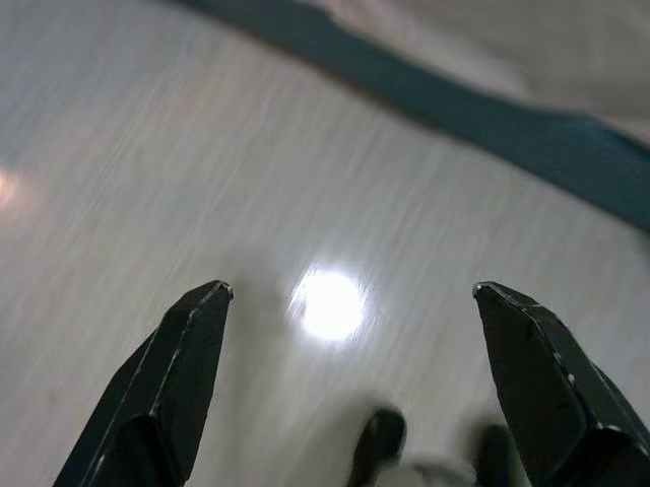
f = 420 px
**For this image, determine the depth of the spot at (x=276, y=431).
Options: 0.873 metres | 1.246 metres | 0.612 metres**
0.612 metres

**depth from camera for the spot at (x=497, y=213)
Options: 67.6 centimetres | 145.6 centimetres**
67.6 centimetres

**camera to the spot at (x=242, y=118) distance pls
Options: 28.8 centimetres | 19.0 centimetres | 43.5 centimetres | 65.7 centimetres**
65.7 centimetres

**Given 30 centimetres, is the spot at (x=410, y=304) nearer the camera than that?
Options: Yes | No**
No

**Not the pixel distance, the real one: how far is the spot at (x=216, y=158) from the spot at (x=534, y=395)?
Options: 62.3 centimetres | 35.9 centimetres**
62.3 centimetres

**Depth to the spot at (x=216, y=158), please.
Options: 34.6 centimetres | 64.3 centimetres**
64.3 centimetres

